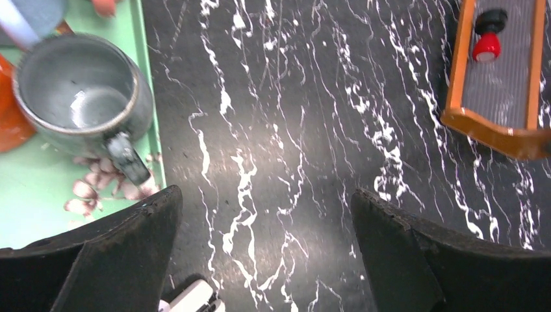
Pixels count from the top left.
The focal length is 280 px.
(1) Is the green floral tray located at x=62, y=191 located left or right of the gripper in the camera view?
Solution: Left.
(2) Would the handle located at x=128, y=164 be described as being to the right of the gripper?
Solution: No.
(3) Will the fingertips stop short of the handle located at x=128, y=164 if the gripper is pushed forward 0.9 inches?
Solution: Yes.
